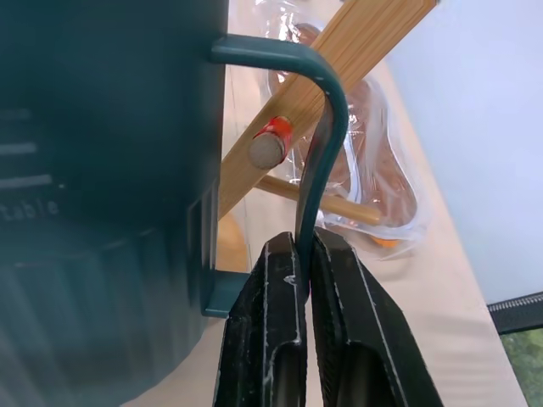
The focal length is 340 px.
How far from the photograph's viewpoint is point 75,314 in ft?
0.252

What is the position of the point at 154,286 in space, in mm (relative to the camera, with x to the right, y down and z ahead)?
(-29, 21, 85)

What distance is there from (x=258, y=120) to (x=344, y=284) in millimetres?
81

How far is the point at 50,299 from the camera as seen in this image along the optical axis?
0.072 m

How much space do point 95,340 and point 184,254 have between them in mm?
31

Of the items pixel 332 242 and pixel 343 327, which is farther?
pixel 332 242

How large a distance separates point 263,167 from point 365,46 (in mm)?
54

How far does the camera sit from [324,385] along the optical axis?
68mm

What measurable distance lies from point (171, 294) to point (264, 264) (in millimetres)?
32

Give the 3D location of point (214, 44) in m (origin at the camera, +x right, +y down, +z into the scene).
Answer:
(-0.010, -0.031, 0.066)

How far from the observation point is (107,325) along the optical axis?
0.084 meters

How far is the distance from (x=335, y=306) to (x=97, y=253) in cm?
5.3

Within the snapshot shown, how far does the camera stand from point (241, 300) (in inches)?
2.68

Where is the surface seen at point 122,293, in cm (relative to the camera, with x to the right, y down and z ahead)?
(-3.5, 2.2, 8.0)

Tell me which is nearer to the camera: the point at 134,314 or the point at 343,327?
the point at 343,327

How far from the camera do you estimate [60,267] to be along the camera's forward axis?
0.230ft

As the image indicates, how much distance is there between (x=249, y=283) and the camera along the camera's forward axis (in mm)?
72

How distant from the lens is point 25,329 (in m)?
0.074

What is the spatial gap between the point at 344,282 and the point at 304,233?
0.018 m

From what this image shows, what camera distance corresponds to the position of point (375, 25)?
105 mm
